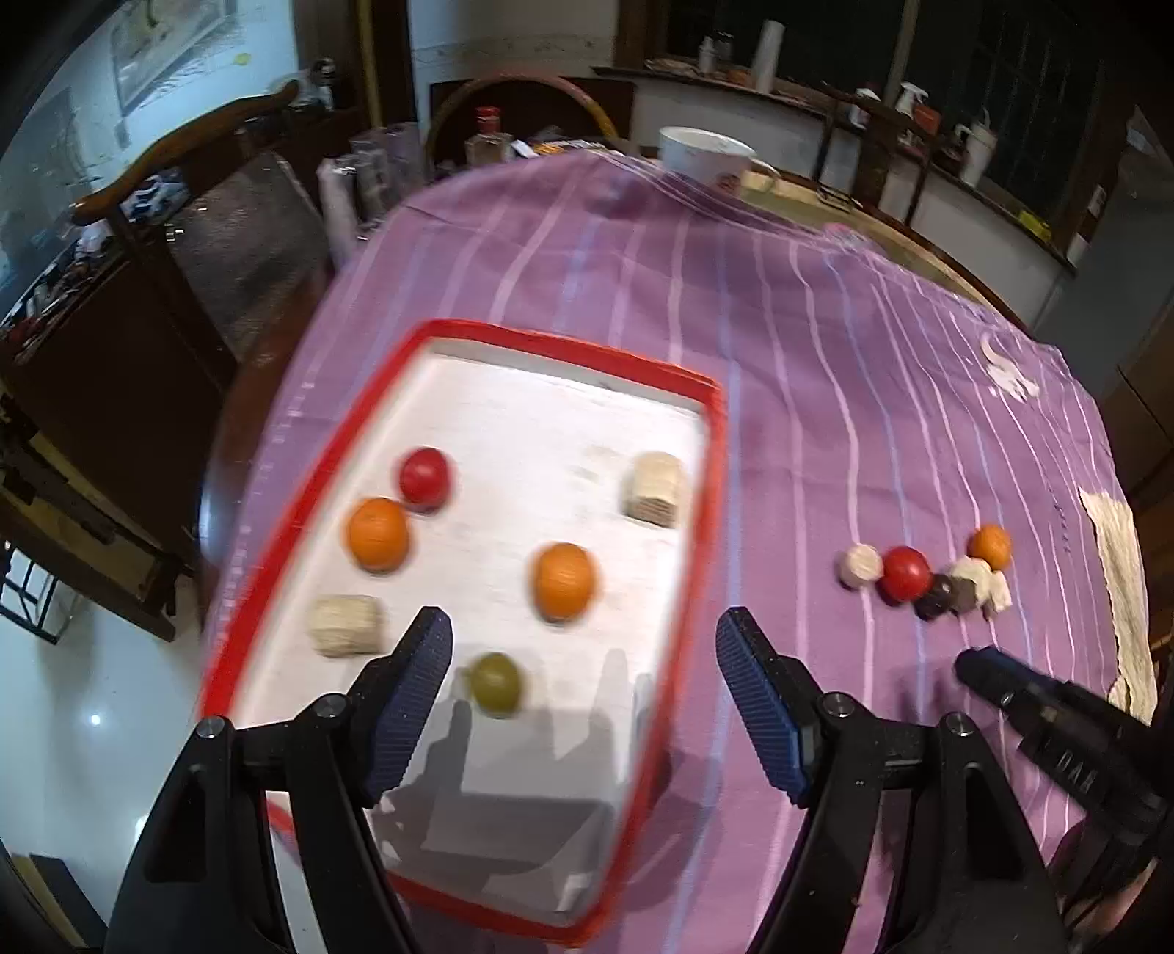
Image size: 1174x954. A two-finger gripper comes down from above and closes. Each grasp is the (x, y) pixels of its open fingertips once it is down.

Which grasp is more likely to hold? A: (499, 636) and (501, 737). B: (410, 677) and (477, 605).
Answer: A

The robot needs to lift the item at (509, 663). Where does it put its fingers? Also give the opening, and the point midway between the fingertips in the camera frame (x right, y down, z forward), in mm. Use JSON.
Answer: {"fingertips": [[468, 727], [531, 645]], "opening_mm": 47, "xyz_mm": [-37, 85, 184]}

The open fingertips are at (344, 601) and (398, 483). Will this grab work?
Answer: No

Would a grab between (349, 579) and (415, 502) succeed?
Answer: No

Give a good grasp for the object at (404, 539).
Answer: [[332, 517], [448, 568]]

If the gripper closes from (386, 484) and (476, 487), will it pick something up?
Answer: Yes

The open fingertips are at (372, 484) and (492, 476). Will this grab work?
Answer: Yes

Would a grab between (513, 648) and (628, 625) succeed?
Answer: No

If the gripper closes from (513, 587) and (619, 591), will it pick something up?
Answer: Yes

